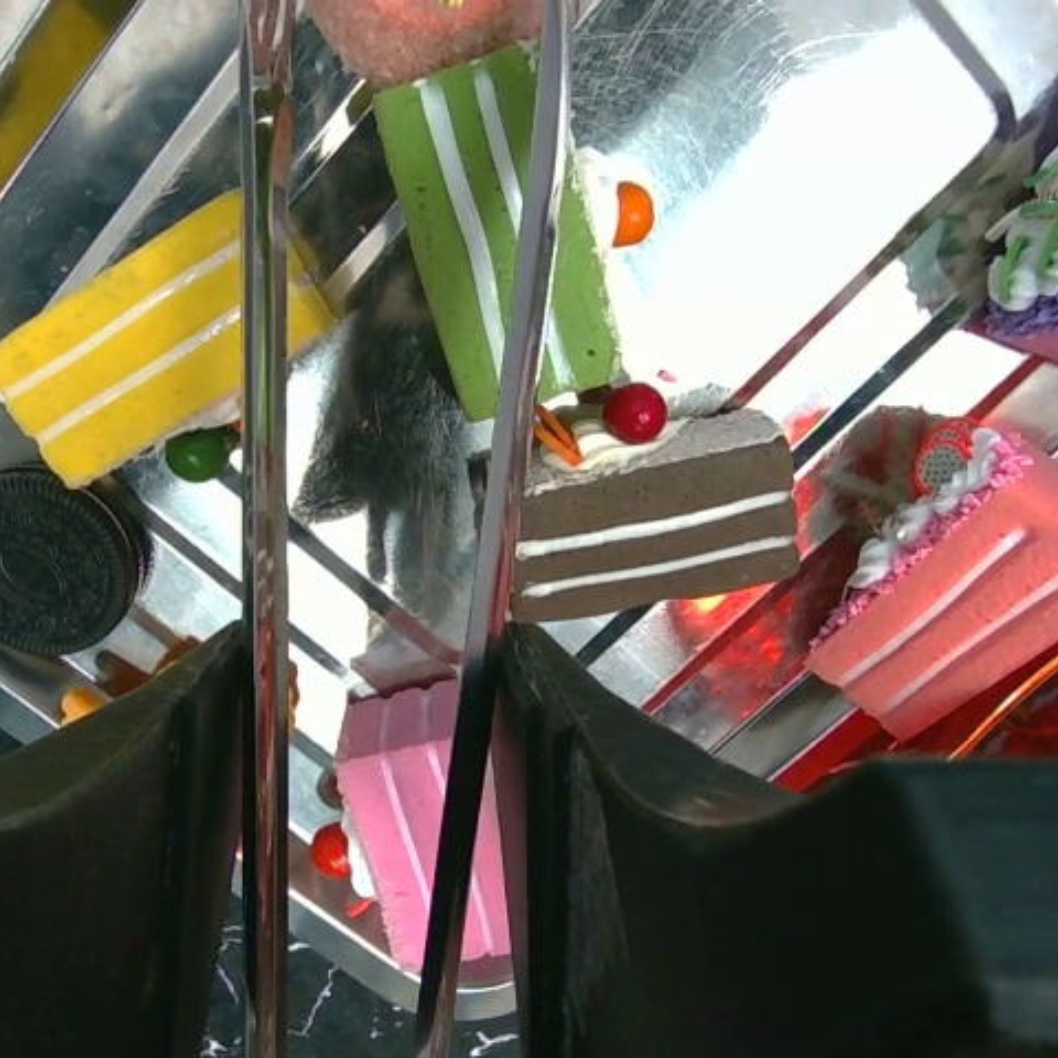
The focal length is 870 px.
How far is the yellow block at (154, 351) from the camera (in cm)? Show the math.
True span ≈ 3.3 cm
Opposite edges: (104, 274), (200, 420)
Span in the image = √((200 − 104)² + (420 − 274)²) = 175 px
Distance from the camera = focal length × true span ÷ span in the image = 870 × 3.3 ÷ 175 = 16.4 cm
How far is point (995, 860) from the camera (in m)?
0.03
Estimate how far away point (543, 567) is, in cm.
18.7
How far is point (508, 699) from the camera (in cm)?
11.8
